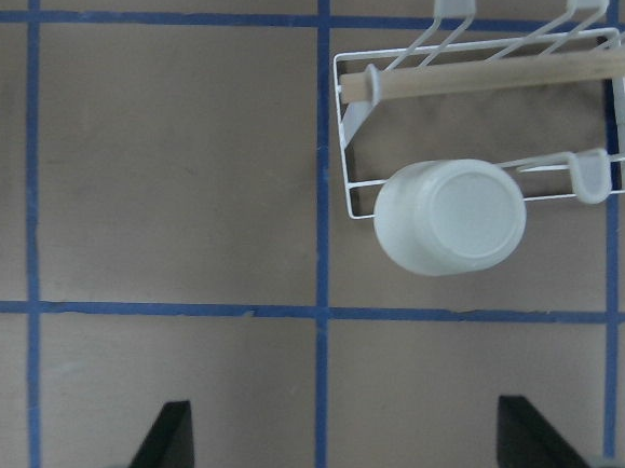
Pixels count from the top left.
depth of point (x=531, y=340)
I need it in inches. About 16.3 inches.
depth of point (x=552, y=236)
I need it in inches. About 16.2 inches.
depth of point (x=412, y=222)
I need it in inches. About 10.3 inches.
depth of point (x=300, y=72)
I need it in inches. About 16.0 inches.
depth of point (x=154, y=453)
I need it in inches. About 4.6 inches.
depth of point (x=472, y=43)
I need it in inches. About 15.9 inches.
